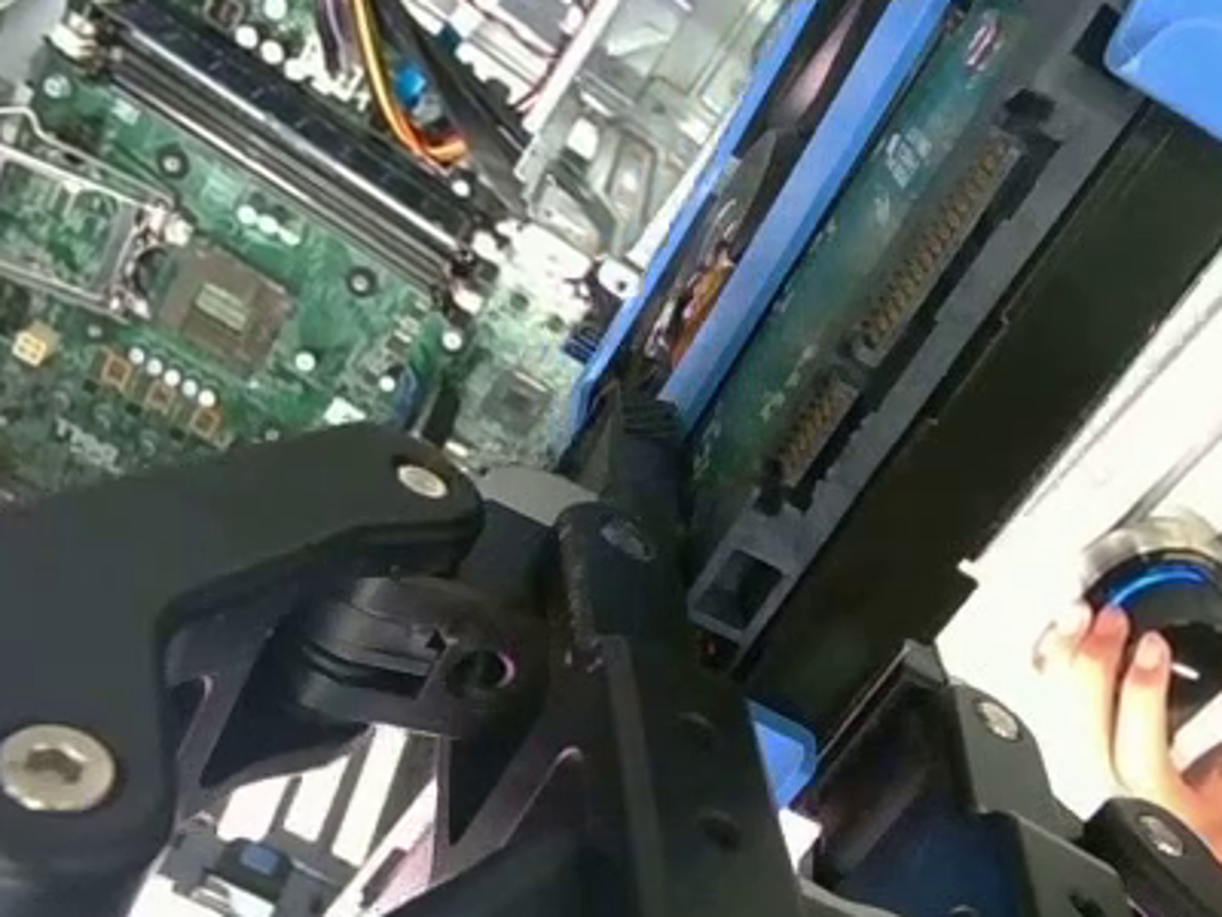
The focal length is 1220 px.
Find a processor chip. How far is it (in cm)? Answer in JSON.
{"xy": [224, 307], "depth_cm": 44.9}
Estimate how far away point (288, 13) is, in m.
0.393
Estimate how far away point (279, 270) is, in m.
0.442
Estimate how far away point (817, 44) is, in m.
0.166
